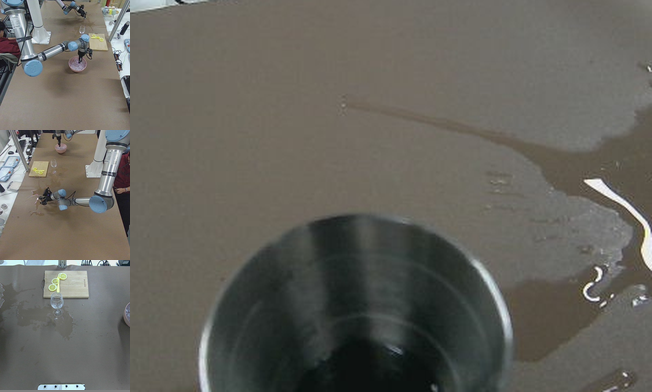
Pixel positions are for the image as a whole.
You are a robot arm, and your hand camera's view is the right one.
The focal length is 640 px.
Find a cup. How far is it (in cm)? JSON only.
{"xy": [359, 337], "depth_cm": 13.0}
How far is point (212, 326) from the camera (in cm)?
10.1
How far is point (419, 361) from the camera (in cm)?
12.4
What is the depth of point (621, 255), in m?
0.243
